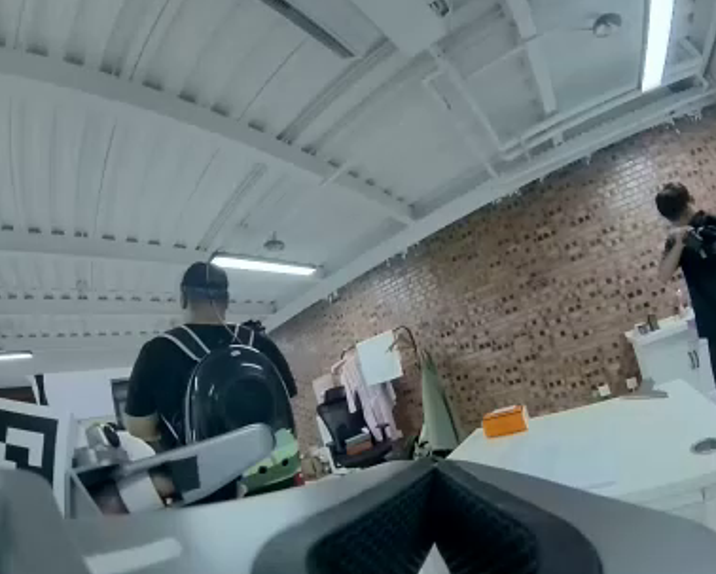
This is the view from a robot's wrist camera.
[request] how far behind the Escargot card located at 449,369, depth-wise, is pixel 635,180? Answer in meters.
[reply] I can't answer that: there isn't an Escargot card in the photo.
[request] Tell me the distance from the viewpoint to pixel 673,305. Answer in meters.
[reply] 1.36 meters
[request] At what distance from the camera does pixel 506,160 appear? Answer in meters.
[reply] 2.19 meters
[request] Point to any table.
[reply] 627,436
